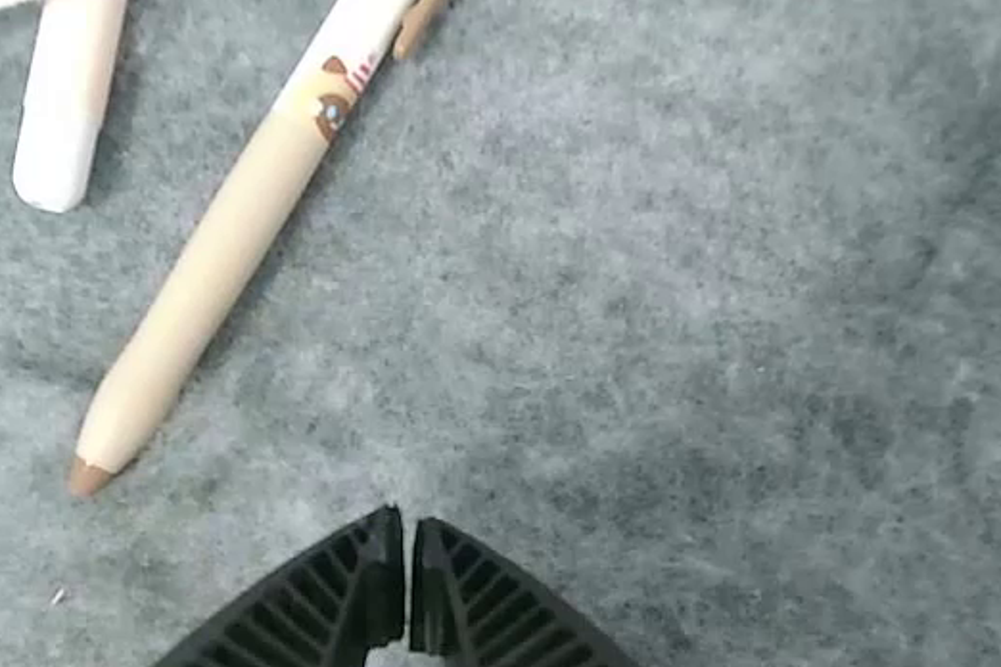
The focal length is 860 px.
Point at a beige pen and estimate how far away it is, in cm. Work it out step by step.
Position in the image: (223, 225)
Edges: (221, 187), (283, 226)
Size in pixels = sqrt((283 - 221)^2 + (226 - 187)^2) = 73 px
True size: about 1.2 cm
Depth = focal length * true size / size in pixels = 860 * 1.2 / 73 = 14.1 cm
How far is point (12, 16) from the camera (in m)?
0.167
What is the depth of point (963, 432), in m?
0.144
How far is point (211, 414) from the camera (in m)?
0.158
